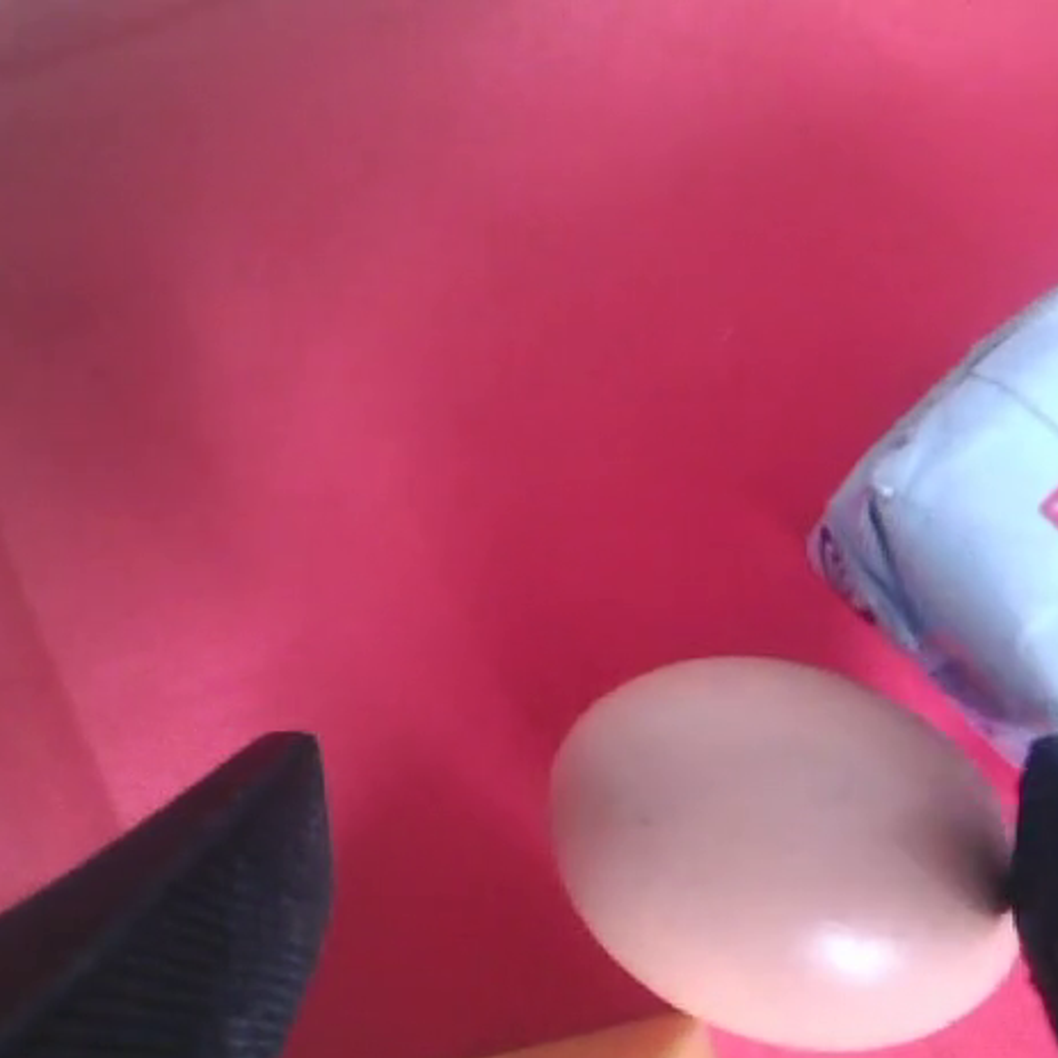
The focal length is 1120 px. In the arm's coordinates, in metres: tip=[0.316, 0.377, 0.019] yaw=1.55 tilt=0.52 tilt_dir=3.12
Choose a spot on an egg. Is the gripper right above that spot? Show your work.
Egg: pixel (775, 878)
Where the gripper would land: (679, 813)
Offset right in the picture ≈ 0.010 m
Offset up in the picture ≈ -0.007 m
Picture right, in the arm's axes = (cos(yaw), sin(yaw)) = (cos(1.55), sin(1.55)) = (0.021, 1.000)
Picture up, in the arm's axes = (-sin(yaw), cos(yaw)) = (-1.000, 0.021)
Move = offset right × picture right + offset up × picture up = 0.010 × (0.021, 1.000) + (-0.007) × (-1.000, 0.021) = (0.007, 0.010) m
Target = tip + move = (0.316, 0.377) + (0.007, 0.010) = (0.323, 0.387) m
Length of the move = √(0.007² + 0.010²) = 0.012 m
Lined up (within 0.02 m)? 0.012 < 0.02, so yes
